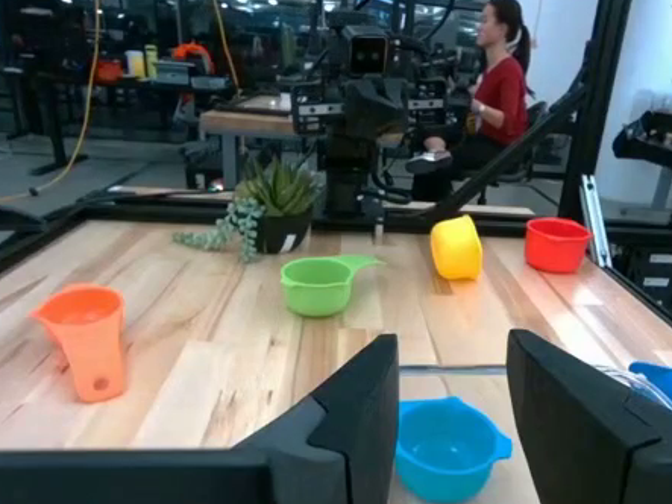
Horizontally in the image, which side of the gripper is the orange cup at (79, 315) on? Format: JSON -> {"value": "left"}
the move from the light-blue cup at (451, 445) to the orange cup at (79, 315) in camera left/right, up/down, forward/back? In centimeters, please. Positive means right and up and forward. Format: JSON -> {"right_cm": -31.1, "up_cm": 7.6, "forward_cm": 9.8}
